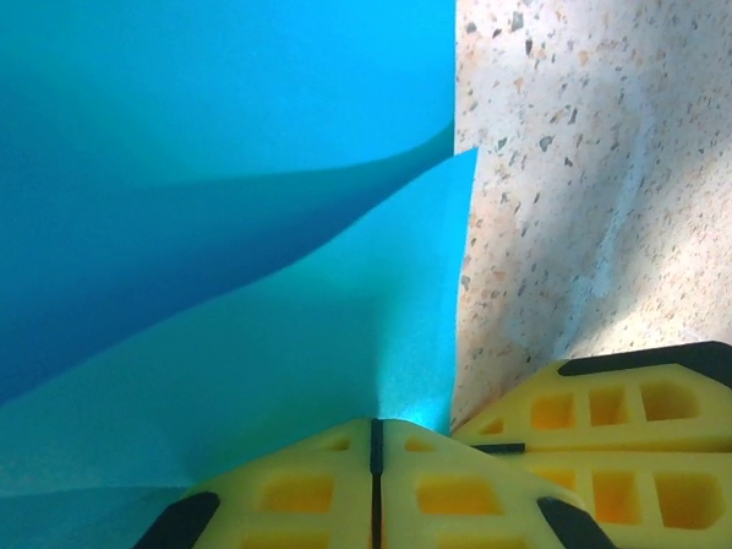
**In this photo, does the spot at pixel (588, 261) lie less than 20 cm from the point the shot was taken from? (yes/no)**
yes

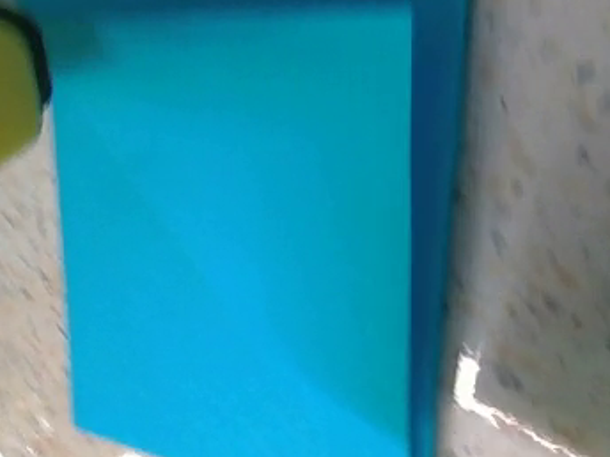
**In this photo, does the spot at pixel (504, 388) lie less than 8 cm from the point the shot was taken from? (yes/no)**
no

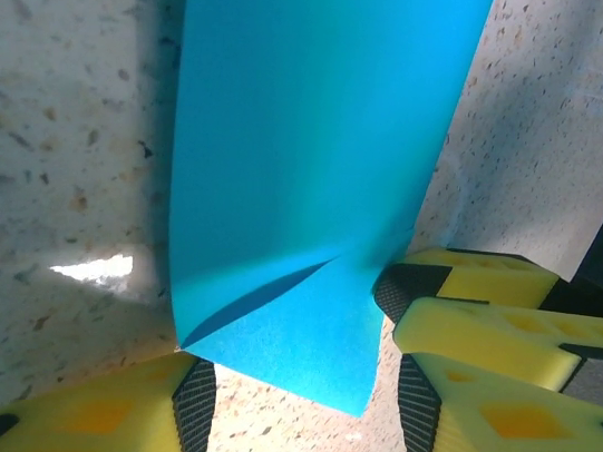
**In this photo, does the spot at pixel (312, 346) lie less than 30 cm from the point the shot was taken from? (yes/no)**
yes

